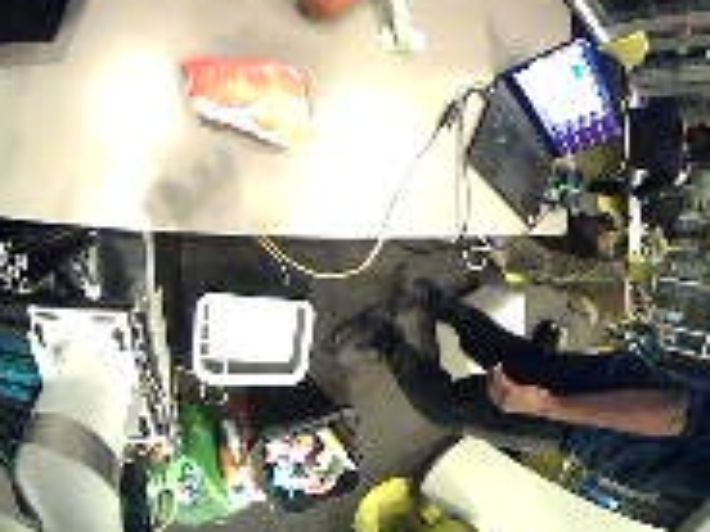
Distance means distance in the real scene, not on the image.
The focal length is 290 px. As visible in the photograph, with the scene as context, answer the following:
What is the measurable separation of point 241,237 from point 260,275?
0.551ft

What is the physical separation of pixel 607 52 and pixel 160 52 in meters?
2.563

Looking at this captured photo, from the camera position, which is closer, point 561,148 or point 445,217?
point 445,217

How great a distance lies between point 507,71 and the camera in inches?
20.05

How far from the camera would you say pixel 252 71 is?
27.1 centimetres

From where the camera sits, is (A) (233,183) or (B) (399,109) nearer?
(A) (233,183)

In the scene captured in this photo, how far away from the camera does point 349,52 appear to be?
374 millimetres

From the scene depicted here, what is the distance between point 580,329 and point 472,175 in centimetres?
362.4

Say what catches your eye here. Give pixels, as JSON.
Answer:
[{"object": "table", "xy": [102, 129]}]

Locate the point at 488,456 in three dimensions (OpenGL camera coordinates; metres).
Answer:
(0.958, -1.529, -1.925)

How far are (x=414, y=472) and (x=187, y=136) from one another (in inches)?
98.95

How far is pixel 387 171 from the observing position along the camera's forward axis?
467 millimetres

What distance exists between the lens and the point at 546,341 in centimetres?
234.9

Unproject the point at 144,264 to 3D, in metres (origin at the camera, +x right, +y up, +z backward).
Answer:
(-0.501, -0.016, -0.616)

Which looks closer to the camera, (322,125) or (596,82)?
(322,125)

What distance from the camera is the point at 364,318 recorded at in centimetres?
135.7

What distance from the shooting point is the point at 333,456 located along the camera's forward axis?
3.853ft

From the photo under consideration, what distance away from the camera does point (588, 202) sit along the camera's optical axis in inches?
74.62
